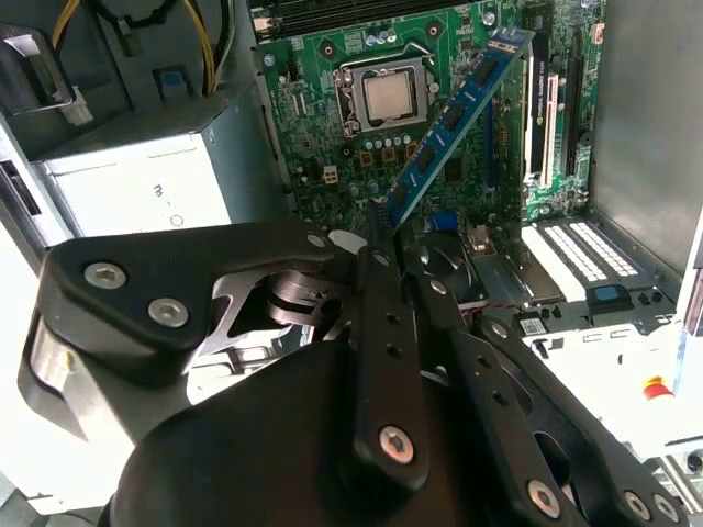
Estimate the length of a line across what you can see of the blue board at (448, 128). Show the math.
Actual span ~ 7.6 cm
Opposite edges: (388, 213), (519, 30)
Span in the image = sqrt((519 - 388)**2 + (213 - 30)**2) = 225 px
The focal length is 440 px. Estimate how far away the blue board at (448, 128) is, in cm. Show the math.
Depth = focal length * actual span / span in the image = 440 * 7.6 / 225 = 14.9 cm
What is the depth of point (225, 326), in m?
0.098
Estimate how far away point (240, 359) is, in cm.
26.2
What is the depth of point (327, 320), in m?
0.118
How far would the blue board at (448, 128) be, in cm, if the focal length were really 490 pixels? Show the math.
Depth = focal length * actual span / span in the image = 490 * 7.6 / 225 = 16.6 cm
